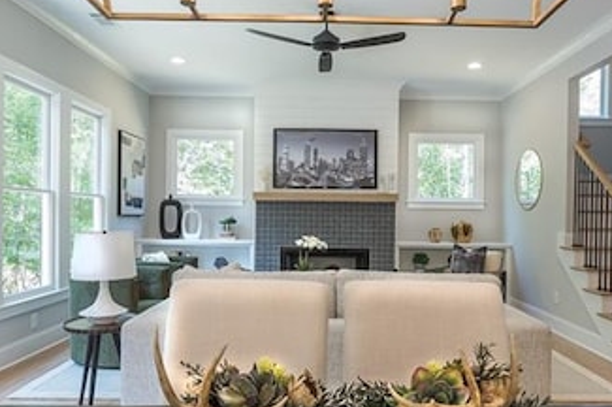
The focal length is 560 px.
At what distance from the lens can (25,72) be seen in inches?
175

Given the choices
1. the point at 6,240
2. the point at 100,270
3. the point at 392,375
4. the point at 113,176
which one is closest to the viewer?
the point at 392,375

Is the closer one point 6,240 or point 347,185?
point 6,240

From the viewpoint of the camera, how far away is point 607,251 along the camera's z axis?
501cm

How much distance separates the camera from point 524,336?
109 inches

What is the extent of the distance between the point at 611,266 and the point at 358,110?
330 cm

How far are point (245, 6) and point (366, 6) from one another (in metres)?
0.92

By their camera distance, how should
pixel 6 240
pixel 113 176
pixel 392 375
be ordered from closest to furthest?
1. pixel 392 375
2. pixel 6 240
3. pixel 113 176

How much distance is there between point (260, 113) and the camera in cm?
690

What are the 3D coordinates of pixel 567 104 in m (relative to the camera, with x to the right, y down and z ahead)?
(2.56, -0.96, 5.38)

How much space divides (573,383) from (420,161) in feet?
13.1

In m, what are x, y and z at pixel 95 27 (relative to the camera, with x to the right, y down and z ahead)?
(-1.85, -1.55, 5.08)

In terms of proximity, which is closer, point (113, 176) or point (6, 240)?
point (6, 240)

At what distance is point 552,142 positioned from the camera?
571 centimetres

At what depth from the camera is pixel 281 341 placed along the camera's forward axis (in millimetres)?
1522

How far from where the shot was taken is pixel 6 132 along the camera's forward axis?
437 cm

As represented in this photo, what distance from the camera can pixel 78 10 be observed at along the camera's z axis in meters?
4.63

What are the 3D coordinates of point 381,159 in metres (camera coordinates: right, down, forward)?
(0.93, -0.53, 6.75)

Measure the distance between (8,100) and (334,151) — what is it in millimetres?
3548

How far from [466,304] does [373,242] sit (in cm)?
507

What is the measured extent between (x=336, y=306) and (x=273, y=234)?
376cm

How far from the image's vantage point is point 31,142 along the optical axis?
187 inches

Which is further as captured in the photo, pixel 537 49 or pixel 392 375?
pixel 537 49
